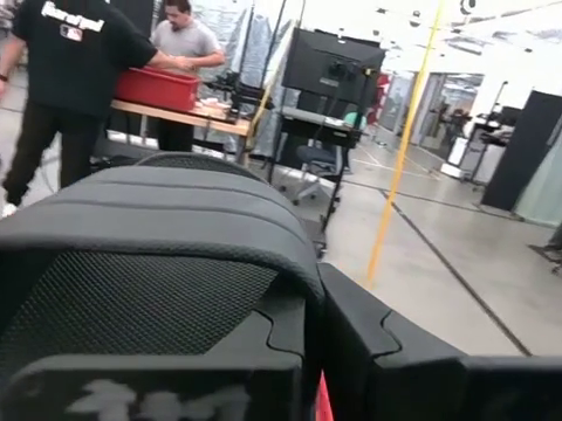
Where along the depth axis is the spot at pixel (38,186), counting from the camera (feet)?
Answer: 9.4 ft
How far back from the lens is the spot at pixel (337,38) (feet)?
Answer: 7.6 ft
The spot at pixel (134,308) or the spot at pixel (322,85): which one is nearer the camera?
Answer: the spot at pixel (134,308)
